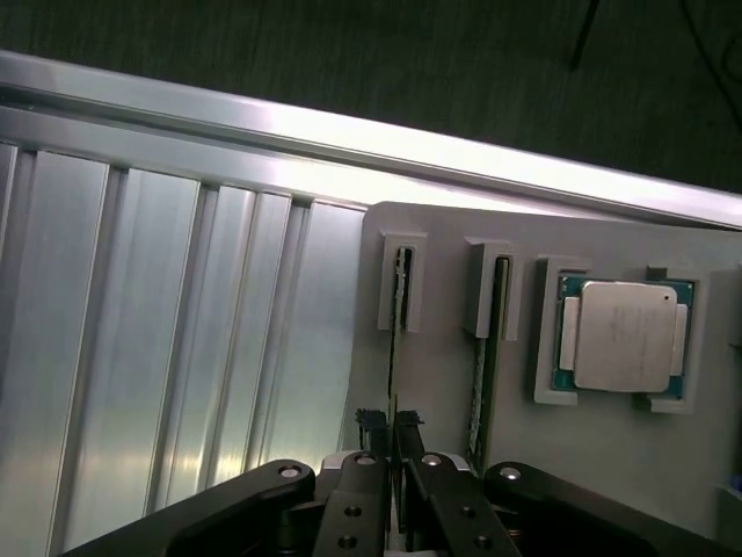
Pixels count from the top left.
What's the actual width across the silver square processor chip (cm)? About 3.7 centimetres.
distance from camera to the silver square processor chip (cm)? About 17.4 centimetres.
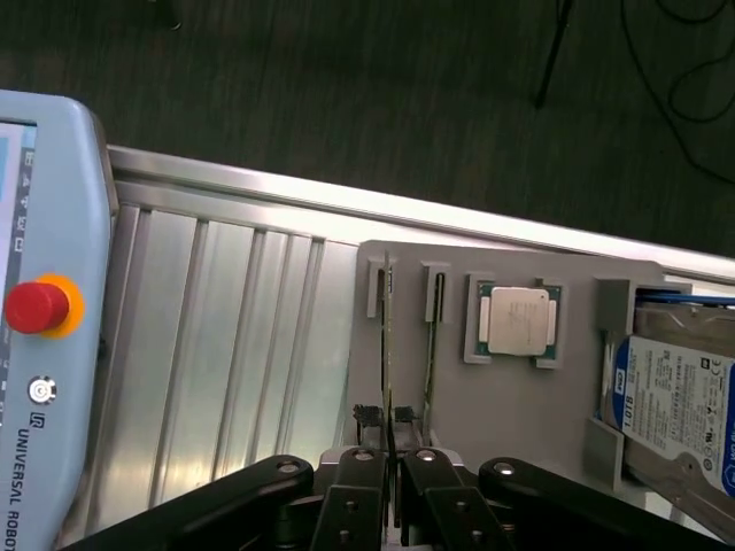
distance from camera to the silver square processor chip (cm)? About 28.5 centimetres.
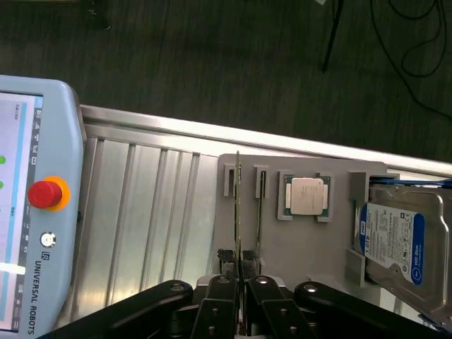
distance from camera to the silver square processor chip (cm)? About 32.0 centimetres.
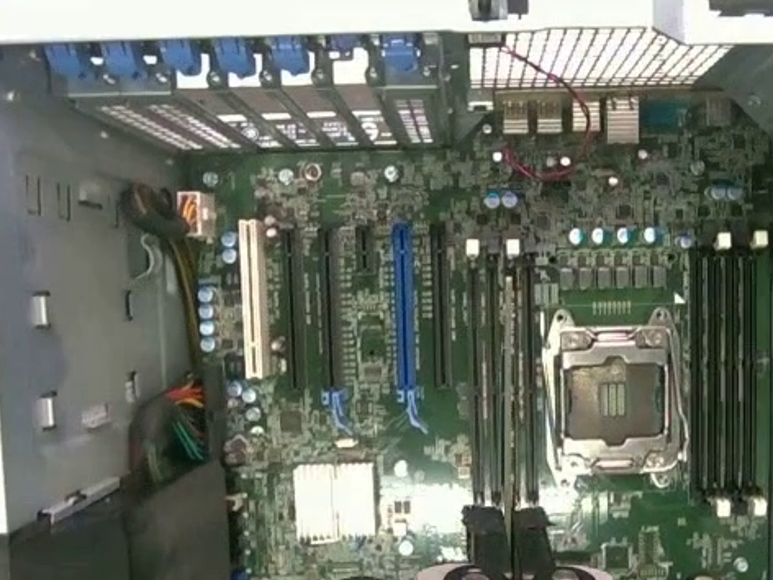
distance from camera to the CPU socket (cm)? About 36.7 centimetres.
